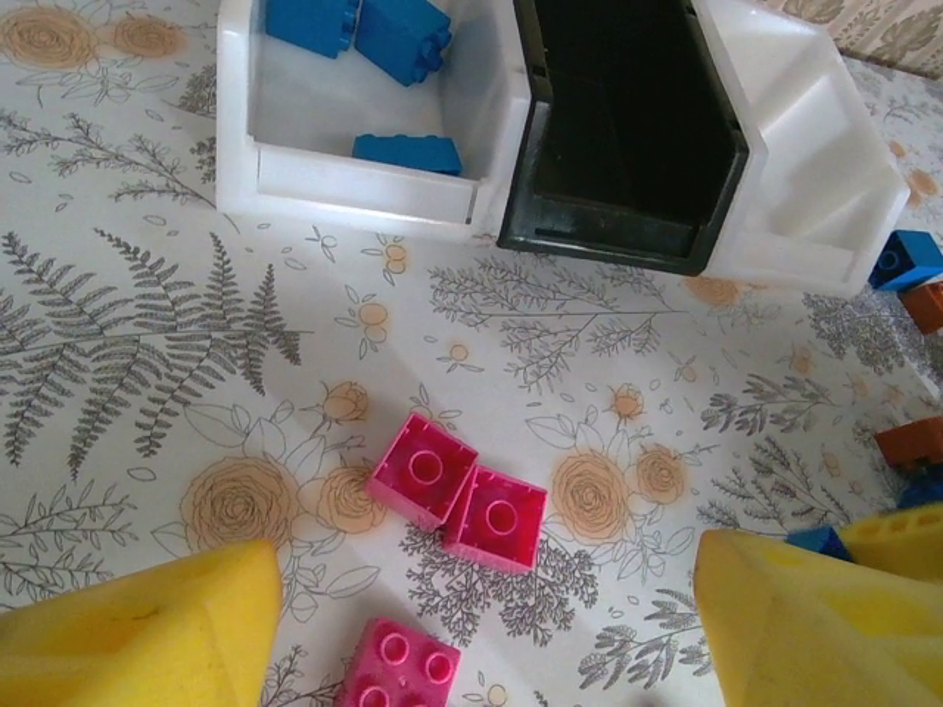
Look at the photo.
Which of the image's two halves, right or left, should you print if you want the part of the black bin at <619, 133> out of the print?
Left.

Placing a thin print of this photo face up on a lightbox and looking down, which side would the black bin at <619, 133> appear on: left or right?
Right.

